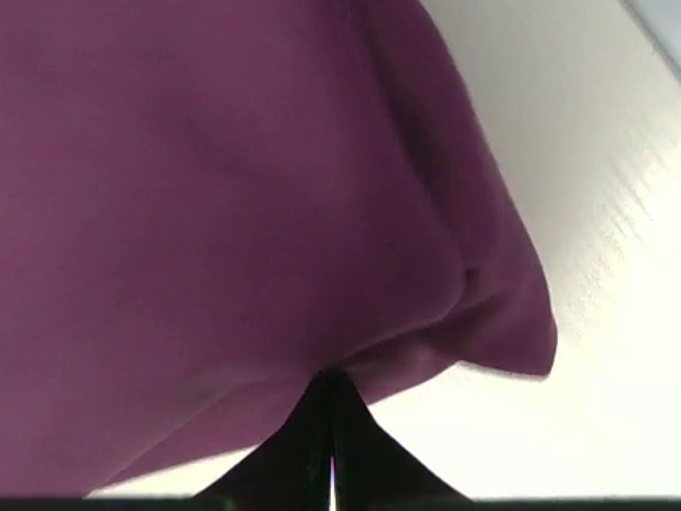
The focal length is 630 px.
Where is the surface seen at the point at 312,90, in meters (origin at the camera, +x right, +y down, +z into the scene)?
(-0.006, -0.037, 0.145)

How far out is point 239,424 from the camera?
16.8 cm

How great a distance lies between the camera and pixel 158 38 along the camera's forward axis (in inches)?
6.27

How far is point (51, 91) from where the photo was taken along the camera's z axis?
173mm

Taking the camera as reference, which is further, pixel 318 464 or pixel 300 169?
pixel 300 169

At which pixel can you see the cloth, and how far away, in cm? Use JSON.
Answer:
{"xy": [149, 163], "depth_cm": 16.5}

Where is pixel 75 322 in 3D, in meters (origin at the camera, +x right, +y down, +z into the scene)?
(-0.074, 0.019, 0.173)

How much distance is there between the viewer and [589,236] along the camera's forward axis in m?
0.157

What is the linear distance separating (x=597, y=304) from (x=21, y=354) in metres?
0.159

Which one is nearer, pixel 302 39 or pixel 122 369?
pixel 302 39

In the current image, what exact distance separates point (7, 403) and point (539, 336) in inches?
5.92

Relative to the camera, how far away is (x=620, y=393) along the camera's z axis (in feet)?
0.532

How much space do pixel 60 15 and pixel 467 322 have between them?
5.19 inches

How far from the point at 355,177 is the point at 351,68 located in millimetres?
24

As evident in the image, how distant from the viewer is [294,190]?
0.150m

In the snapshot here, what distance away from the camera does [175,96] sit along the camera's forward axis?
159 mm

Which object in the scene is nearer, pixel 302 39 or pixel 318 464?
pixel 318 464

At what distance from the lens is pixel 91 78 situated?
168mm
